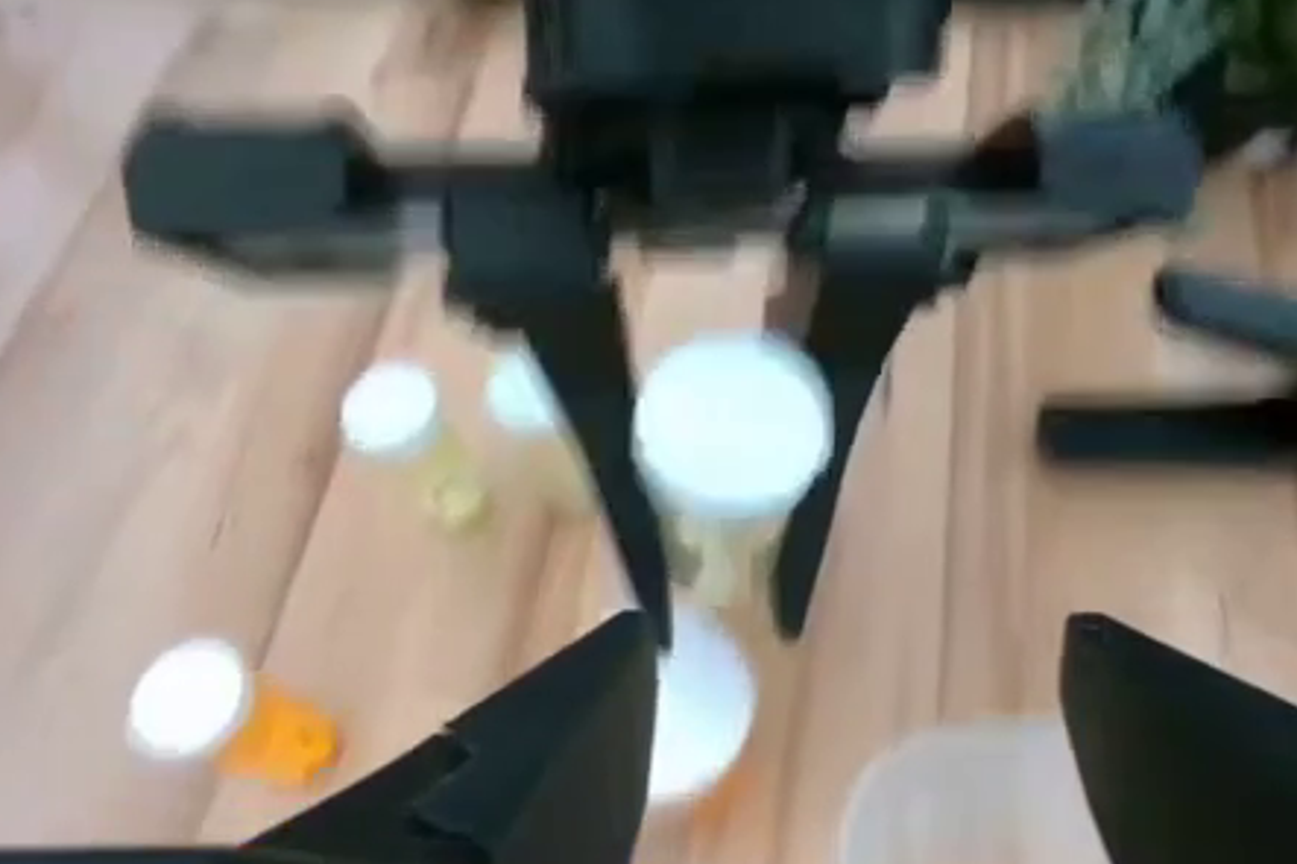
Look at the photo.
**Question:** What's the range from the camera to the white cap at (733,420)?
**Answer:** 12.8 cm

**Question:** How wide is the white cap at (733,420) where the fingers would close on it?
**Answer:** 2.6 cm

